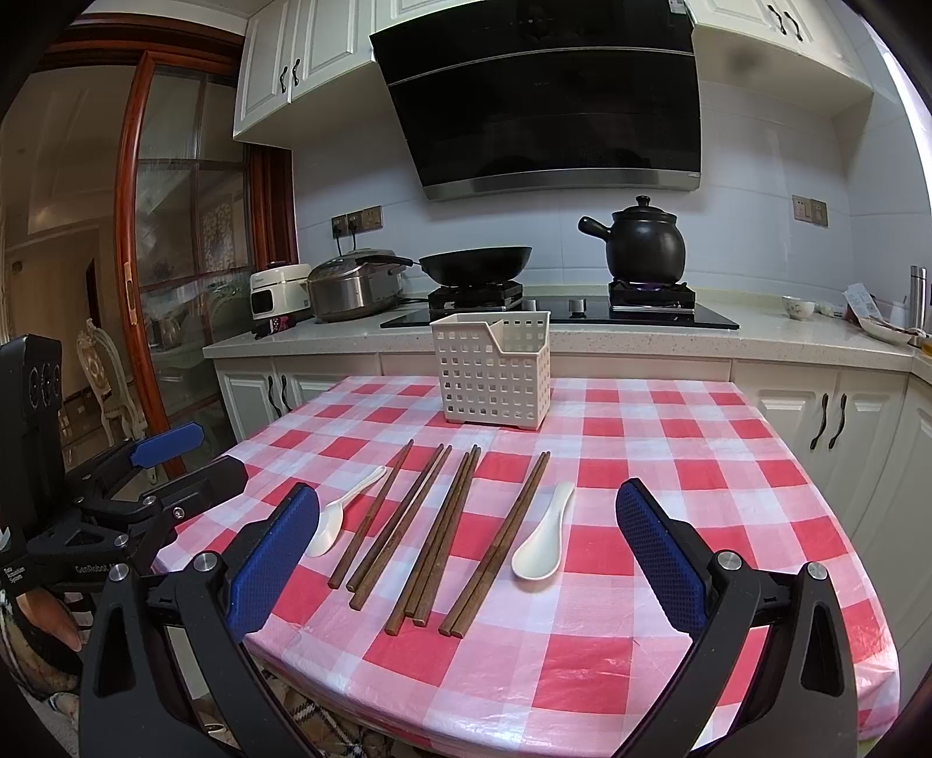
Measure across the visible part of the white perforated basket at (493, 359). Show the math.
Real size ≈ 16.2 cm
Opposite edges: (490, 313), (490, 423)
Size in pixels = 423 − 313 = 110 px
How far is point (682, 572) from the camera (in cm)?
6.6
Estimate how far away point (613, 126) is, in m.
0.758
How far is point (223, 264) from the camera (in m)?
1.222
